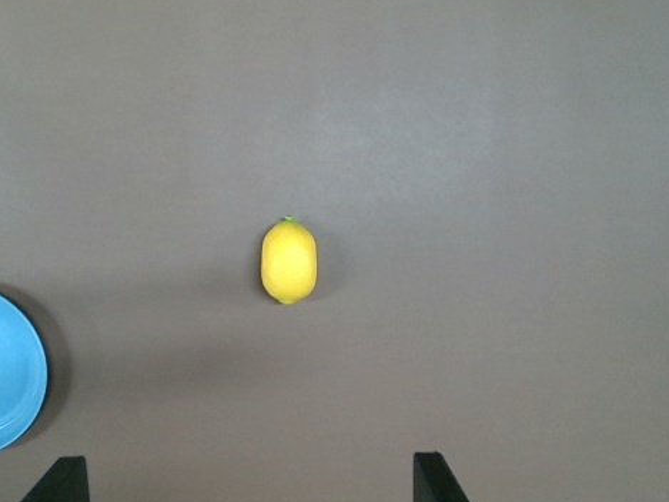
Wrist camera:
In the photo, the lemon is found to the right of the gripper.
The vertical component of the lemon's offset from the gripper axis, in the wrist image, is 1.1 inches up.
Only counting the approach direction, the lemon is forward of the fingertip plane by 15.3 inches.
